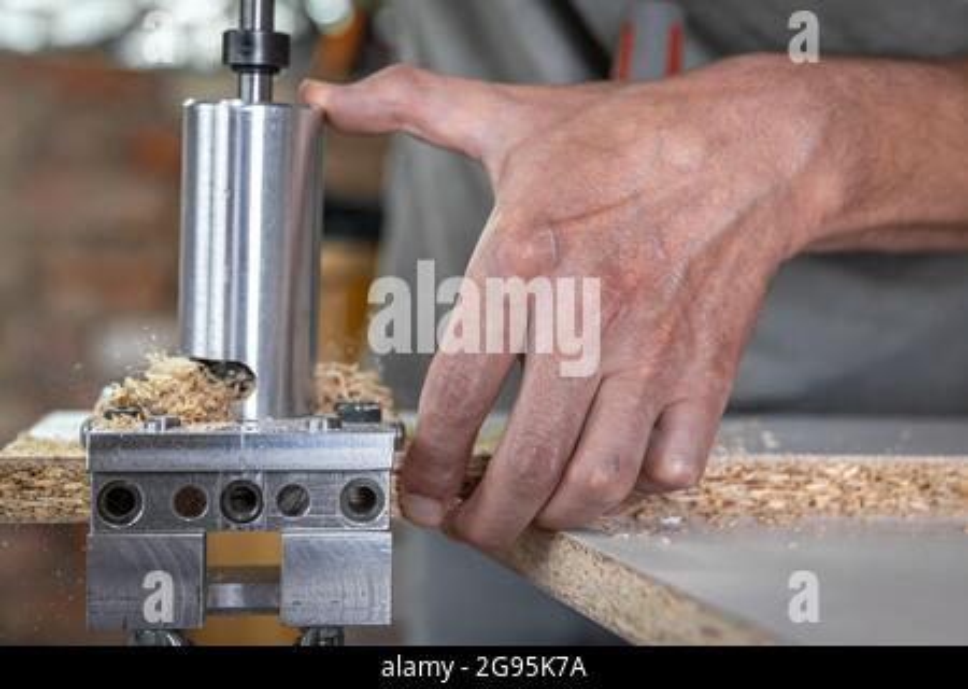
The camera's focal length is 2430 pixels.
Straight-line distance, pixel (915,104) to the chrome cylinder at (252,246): 0.250 m.
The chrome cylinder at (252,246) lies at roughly 0.709 m from the camera.
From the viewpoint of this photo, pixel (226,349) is 0.711 m away.
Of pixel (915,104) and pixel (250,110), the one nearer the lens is pixel (250,110).
